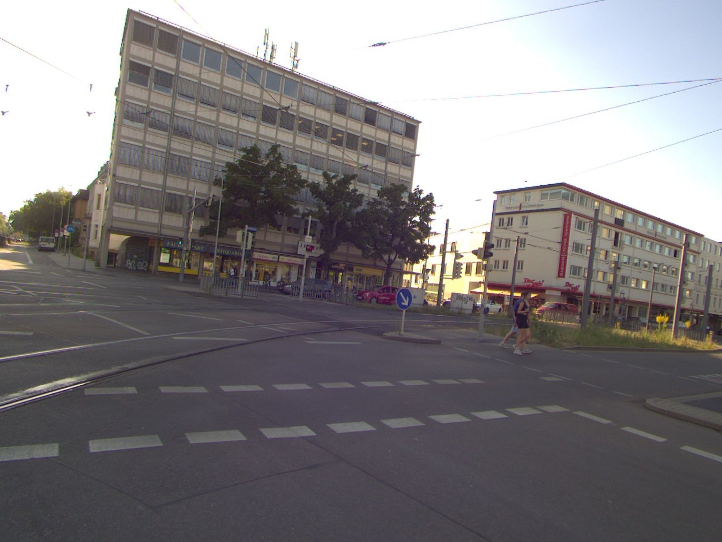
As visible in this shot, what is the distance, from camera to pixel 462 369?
8.87m

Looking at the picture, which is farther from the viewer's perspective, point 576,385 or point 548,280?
point 548,280

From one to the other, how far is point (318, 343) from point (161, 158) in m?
32.6

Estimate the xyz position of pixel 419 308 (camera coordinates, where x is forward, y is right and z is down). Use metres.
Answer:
(29.56, 3.91, 2.41)

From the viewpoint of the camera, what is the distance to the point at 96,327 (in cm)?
862

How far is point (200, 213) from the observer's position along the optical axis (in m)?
38.8

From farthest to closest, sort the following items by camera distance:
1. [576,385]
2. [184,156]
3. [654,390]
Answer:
[184,156] > [654,390] > [576,385]

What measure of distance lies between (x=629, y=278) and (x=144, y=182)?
6242 centimetres

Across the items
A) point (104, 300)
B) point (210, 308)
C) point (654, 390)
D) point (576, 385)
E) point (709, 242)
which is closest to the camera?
point (576, 385)

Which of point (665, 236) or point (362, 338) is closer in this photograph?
point (362, 338)

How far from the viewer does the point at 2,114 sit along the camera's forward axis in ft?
48.9

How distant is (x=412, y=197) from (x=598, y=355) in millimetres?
30544

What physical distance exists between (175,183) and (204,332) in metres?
31.6

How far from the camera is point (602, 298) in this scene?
5913 cm

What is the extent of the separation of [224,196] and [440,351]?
31279mm

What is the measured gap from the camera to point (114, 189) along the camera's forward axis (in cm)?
3533

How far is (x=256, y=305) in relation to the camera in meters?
19.0

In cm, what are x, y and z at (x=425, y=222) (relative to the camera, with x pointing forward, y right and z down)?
(4310, 625, -446)

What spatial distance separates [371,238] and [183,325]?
29938 mm

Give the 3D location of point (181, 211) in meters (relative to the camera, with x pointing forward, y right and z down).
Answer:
(38.17, -15.18, -4.83)

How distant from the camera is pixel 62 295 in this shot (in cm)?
1364

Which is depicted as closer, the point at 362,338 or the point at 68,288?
the point at 362,338

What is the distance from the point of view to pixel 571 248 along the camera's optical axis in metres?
55.0
